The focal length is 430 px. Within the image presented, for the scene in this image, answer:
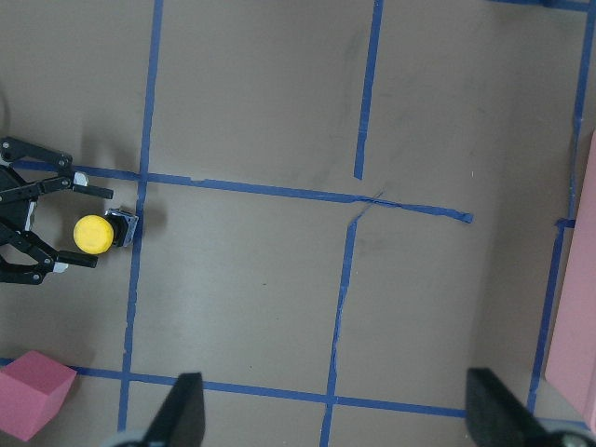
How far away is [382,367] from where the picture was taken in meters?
0.507

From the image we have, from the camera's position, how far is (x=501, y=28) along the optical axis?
47.5cm

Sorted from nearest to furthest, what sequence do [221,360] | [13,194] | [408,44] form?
[13,194], [408,44], [221,360]

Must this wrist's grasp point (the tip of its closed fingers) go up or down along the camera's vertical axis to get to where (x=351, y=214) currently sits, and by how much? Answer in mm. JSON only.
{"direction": "up", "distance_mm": 70}

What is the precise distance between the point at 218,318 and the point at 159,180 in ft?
0.567

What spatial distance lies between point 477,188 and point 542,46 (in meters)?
0.171

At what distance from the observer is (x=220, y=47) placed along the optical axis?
0.480 m

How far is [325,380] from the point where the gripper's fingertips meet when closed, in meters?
0.371

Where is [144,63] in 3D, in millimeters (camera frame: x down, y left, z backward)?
(-180, 173, -483)

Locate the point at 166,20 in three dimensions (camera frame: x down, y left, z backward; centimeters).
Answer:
(-22.7, 14.7, -47.9)

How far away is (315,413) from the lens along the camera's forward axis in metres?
0.512

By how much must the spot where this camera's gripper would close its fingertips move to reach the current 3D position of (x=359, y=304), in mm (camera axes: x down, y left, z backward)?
(35, -58, -341)

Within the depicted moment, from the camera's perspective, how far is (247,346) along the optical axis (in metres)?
0.507

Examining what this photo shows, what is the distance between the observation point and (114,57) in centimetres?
48.2

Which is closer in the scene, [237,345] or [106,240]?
[106,240]

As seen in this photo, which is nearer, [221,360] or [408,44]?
[408,44]

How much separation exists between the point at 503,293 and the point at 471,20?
310mm

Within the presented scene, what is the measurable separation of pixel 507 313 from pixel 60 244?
0.525m

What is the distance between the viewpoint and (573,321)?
46.8 cm

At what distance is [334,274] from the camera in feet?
1.638

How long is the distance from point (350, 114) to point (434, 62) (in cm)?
10.8

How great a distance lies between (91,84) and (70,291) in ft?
0.785

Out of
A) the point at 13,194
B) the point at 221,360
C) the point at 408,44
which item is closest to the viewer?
the point at 13,194

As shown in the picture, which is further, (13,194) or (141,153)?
(141,153)

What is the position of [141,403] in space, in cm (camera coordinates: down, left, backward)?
(21.3, 18.9, -51.5)

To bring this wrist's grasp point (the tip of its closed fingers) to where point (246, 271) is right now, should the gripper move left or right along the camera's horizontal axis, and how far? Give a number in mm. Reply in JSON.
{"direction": "left", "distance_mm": 73}

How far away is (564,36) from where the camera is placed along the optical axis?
0.475 metres
